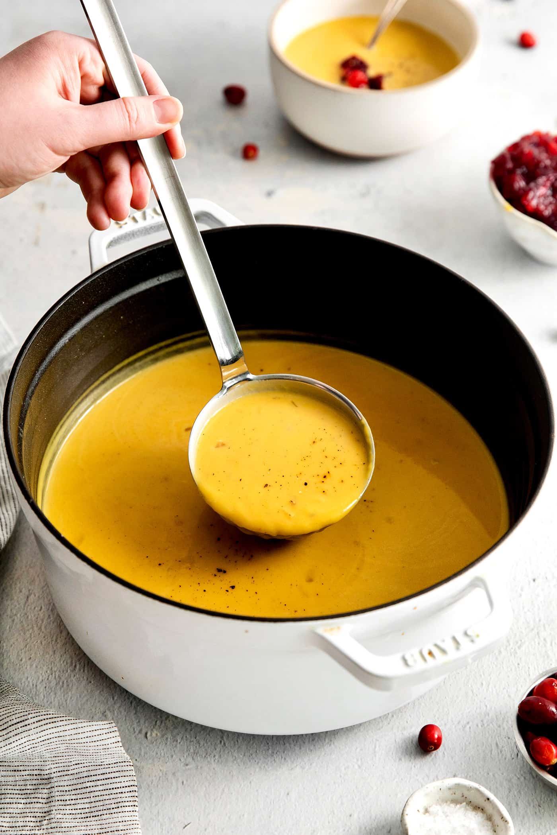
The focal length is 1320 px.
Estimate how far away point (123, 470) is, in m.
0.78
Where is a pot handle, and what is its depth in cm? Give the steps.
Pixel: (424, 654)
Edge pixels: (342, 665), (511, 620)
Apparent span = √((511 - 342)² + (665 - 620)²) = 175 px
Physical span ≈ 7.7 cm
Depth = focal length × physical span / apparent span = 1320 × 7.7 / 175 = 58.1 cm
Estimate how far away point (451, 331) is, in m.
0.80
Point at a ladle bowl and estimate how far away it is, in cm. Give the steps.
Pixel: (275, 385)
Edge pixels: (199, 412), (372, 435)
Apparent span = √((372 - 199)² + (435 - 412)²) = 175 px
Physical span ≈ 10.0 cm
Depth = focal length × physical span / apparent span = 1320 × 10.0 / 175 = 75.4 cm
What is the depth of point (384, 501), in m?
0.76
